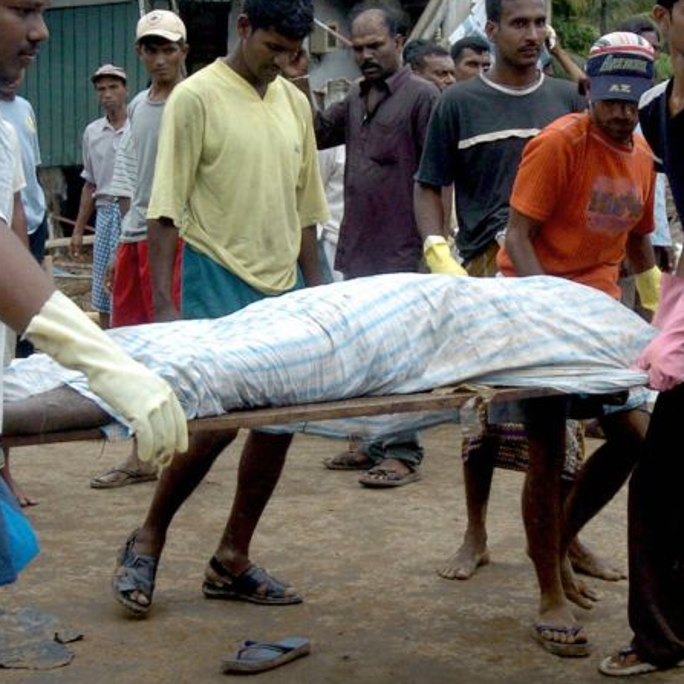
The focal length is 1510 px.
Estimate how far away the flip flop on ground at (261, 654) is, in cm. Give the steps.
Edges: (227, 659), (310, 654)
Physical size ≈ 22.4 cm
Size in the image = √((310 − 227)² + (659 − 654)²) = 83 px
Depth = focal length × physical size / size in the image = 1510 × 22.4 / 83 = 407.5 cm
